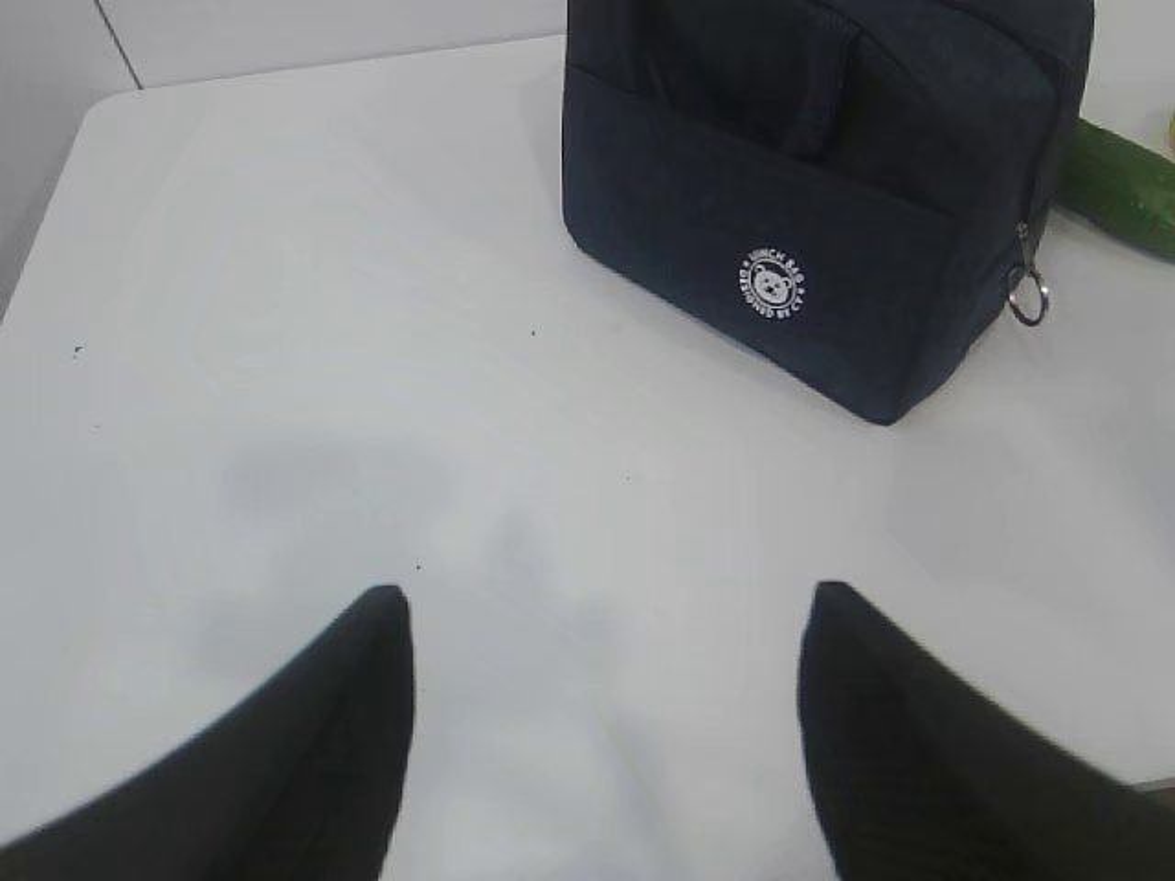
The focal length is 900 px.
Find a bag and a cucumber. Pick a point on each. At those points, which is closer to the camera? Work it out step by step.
Bag: at (827, 184), depth: about 36.6 cm
Cucumber: at (1124, 180), depth: about 47.8 cm
Compare the depths: 36.6 < 47.8
Closer to the camera: bag
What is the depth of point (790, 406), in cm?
43.4
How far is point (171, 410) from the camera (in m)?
0.45
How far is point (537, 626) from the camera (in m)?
0.37
